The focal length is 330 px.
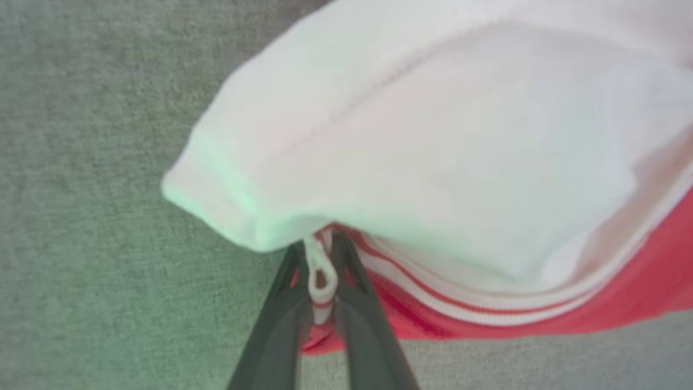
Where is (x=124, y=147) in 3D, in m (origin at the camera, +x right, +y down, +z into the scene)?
(-0.052, -0.011, 0.072)

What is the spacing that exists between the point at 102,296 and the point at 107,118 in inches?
1.88

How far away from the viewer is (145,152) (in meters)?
0.073

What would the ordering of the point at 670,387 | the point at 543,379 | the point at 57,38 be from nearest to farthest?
the point at 57,38 → the point at 543,379 → the point at 670,387

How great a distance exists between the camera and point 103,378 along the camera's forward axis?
89 mm

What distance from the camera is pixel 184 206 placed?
0.260 feet

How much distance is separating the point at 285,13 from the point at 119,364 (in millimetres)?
107

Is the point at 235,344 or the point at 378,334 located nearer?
the point at 378,334

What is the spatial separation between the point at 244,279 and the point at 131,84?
5.7cm

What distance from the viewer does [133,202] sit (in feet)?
0.248

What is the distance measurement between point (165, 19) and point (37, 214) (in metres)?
0.056

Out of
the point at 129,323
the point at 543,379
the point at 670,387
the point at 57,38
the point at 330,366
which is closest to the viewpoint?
the point at 57,38

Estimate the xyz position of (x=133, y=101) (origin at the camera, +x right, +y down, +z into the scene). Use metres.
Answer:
(-0.048, -0.021, 0.069)

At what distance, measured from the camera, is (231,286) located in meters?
0.089

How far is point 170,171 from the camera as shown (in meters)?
0.076

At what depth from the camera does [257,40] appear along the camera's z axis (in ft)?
0.235

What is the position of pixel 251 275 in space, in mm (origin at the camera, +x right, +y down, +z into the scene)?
(-27, 22, 89)

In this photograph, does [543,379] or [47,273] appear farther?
[543,379]

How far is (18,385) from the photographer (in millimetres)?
83

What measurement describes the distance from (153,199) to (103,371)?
5.7cm

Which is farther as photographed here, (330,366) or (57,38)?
(330,366)

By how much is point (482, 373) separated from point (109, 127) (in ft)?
0.474

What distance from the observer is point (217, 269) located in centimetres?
8.6
